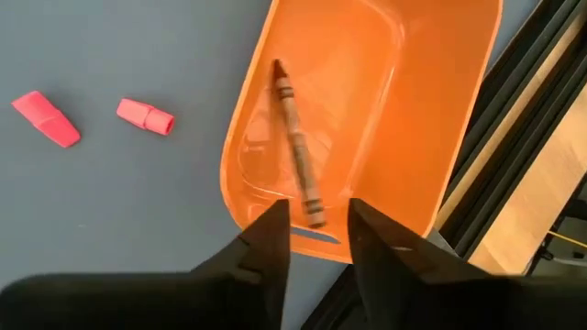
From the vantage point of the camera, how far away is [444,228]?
0.23 metres

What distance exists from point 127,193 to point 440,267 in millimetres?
141

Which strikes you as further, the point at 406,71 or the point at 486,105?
the point at 486,105

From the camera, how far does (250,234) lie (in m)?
0.08

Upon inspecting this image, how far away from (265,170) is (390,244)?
0.10 metres

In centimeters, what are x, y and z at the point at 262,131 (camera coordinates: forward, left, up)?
(16.4, 1.7, 1.7)

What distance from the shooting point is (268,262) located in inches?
2.47

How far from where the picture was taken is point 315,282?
0.20m

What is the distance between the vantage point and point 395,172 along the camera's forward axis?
6.67 inches

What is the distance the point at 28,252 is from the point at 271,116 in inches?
5.11

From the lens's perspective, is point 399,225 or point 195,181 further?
point 195,181

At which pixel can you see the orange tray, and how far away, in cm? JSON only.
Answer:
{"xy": [431, 102], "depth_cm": 16.3}

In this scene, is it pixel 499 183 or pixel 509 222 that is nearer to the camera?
pixel 499 183

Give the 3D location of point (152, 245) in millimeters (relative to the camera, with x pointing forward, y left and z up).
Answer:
(155, 73, -43)

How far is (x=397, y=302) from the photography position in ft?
0.23

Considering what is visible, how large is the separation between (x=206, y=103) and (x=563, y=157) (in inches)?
12.77

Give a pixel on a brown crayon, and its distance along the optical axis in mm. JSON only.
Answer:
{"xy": [295, 141], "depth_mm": 163}

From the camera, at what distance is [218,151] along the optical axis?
16.2 cm

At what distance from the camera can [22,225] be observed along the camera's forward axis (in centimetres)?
13.3
